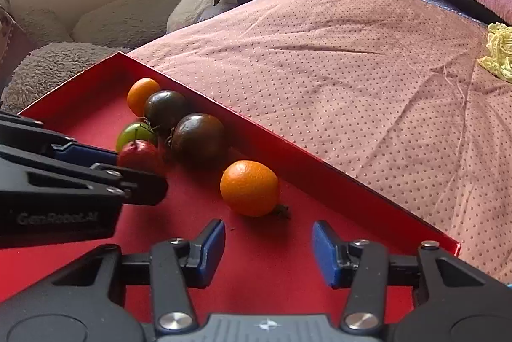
Would you mind estimating how wide the orange at 249,187 is, in cm? Answer: Roughly 3.5 cm.
Find the distance between the orange at 249,187 and the camera. [cm] Answer: Roughly 18.0 cm.
Find the distance between the dark red fruit at 137,154 and the camera. [cm] Answer: Roughly 17.1 cm.
